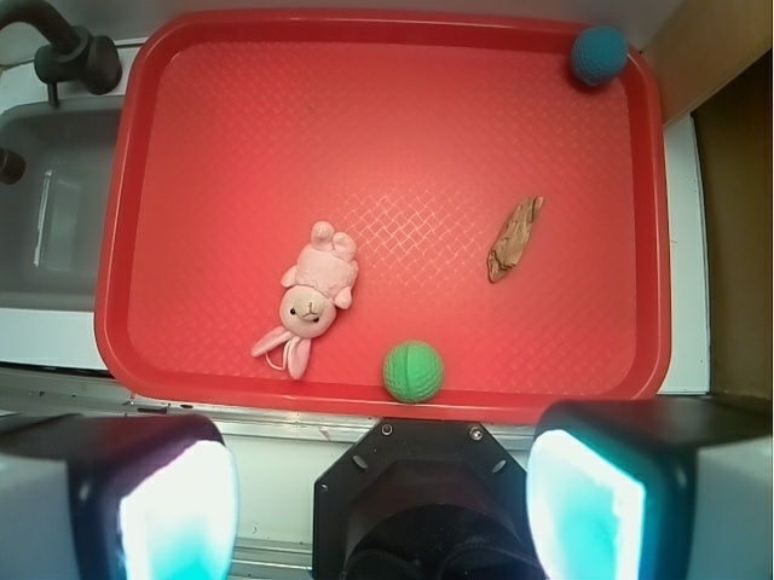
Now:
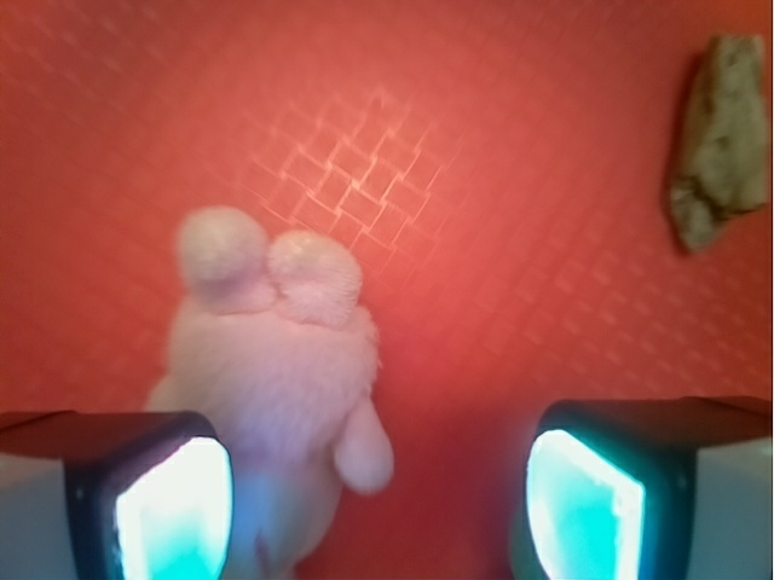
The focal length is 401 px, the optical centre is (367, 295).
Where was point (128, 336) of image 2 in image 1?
[279, 256]
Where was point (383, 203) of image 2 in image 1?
[376, 235]
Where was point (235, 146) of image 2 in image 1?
[332, 204]
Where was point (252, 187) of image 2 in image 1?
[333, 219]
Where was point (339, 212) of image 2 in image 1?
[360, 234]
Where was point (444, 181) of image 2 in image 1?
[399, 232]
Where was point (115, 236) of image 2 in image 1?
[285, 223]
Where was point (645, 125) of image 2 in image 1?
[486, 228]
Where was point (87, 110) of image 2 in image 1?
[287, 180]
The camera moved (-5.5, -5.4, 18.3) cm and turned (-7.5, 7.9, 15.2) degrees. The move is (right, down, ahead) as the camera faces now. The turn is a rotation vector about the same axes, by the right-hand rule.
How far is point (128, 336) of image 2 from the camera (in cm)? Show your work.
In image 1: (279, 256)
Lens distortion: small
With the camera's turn undone = (279, 256) rotated by (7.5, -7.9, -15.2) degrees = (202, 234)
Disparity in y = 234 - 336 = -102 px
Pixels from centre = 234 - 295 = -61 px
Depth = (focal length · move down - pixels from centre · move ahead) / disparity = (401 · (-5.4) - (-61) · 18.3) / (-102) = (-2165.4 - (-1116.3)) / (-102) = -1049.1 / (-102) = 10.3 cm
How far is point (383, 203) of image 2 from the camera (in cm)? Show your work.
In image 1: (376, 235)
Lens distortion: small
With the camera's turn undone = (376, 235) rotated by (7.5, -7.9, -15.2) degrees = (297, 187)
Disparity in x = 297 - 383 = -86 px
Pixels from centre = 297 - 367 = -70 px
Depth = (focal length · move right - pixels from centre · move ahead) / disparity = (401 · (-5.5) - (-70) · 18.3) / (-86) = (-2205.5 - (-1281)) / (-86) = -924.5 / (-86) = 10.8 cm
